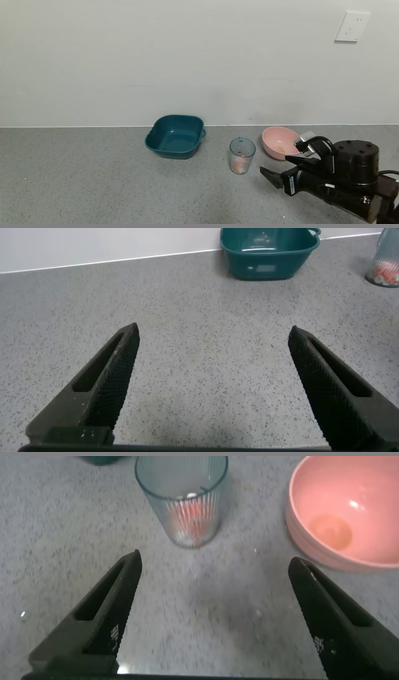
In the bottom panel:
The cup near 181,499 vs point 349,582, which is nearer the lens?
cup near 181,499
Checking: how far is point 185,562 from my camera right now in centimeters? Just the number.
26.2
I'd like the distance from the camera to point 84,566. Give it in centimeters. Just the number.
27.0
Looking at this photo, is point 128,470 or point 32,586 farther from where the picture was taken?
point 128,470
How far away from the viewer does point 302,518 sit in centimeters? Just the number.
25.8
Depth reading at point 398,530 in centimeters? Just the number.
22.2
